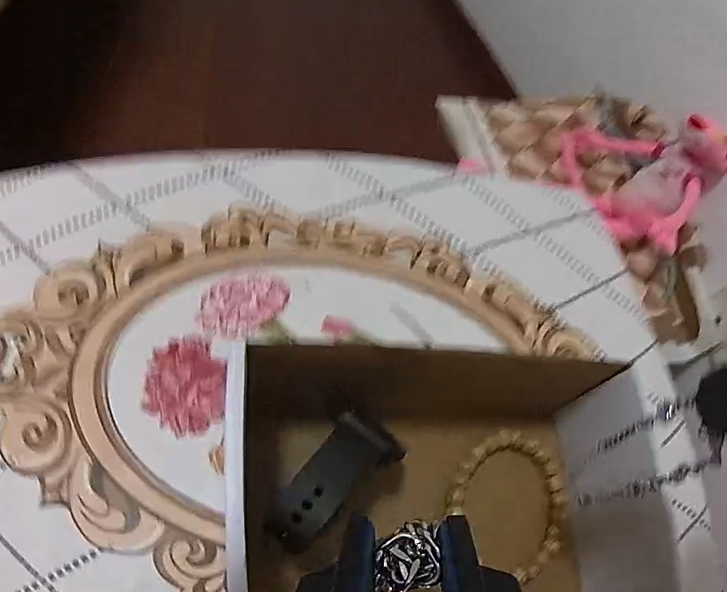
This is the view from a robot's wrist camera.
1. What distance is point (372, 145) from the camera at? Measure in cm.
102.7 cm
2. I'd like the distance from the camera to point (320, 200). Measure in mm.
302 mm
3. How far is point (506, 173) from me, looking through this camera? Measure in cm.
71.9 cm
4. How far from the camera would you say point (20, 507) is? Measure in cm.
17.0 cm
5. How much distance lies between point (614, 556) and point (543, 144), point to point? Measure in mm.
717 mm
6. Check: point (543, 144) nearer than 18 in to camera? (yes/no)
no
